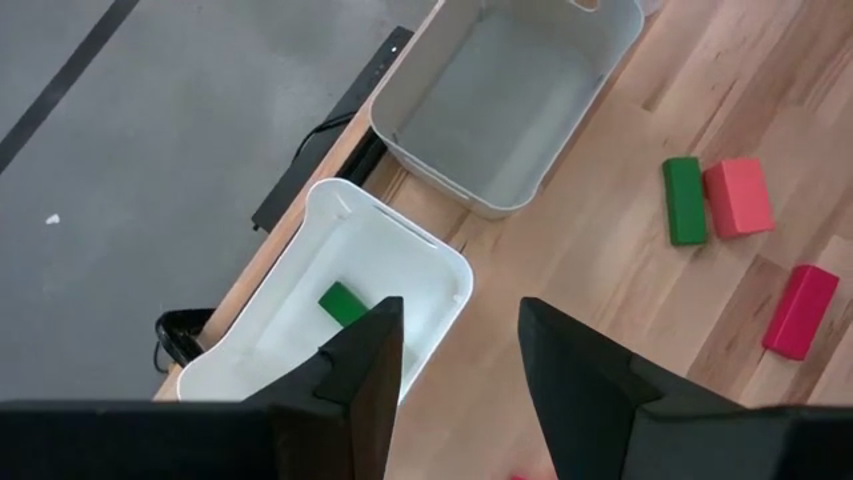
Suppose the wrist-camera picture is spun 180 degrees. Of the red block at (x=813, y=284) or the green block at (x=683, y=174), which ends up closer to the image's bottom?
the green block

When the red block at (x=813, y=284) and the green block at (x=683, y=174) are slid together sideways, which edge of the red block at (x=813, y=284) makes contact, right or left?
left

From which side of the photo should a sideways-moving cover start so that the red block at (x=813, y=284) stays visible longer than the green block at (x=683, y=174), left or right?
left

